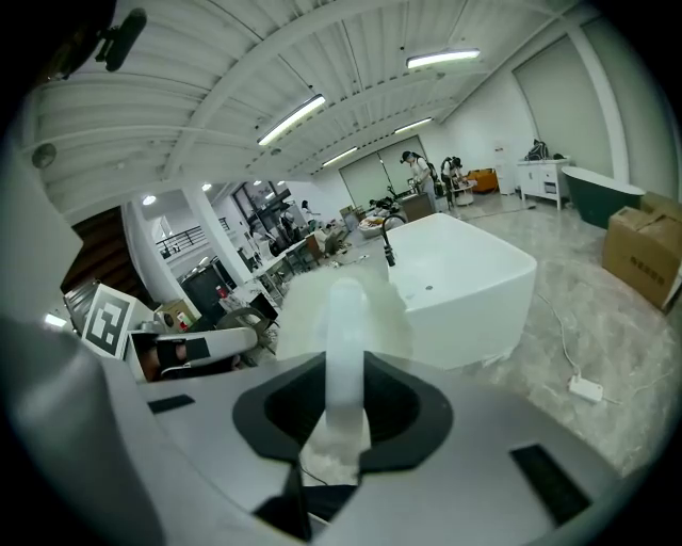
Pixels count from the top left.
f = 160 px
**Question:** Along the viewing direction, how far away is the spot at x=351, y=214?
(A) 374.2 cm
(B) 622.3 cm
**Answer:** (B) 622.3 cm

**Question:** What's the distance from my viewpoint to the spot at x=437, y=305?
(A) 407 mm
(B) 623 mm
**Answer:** (B) 623 mm

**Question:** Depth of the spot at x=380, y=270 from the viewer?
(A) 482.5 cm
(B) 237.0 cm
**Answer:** (B) 237.0 cm

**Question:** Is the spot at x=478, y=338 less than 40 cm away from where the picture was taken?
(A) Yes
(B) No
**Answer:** (B) No

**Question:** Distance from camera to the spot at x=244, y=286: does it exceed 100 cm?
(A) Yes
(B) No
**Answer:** (A) Yes

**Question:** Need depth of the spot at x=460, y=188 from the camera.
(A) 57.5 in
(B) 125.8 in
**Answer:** (B) 125.8 in

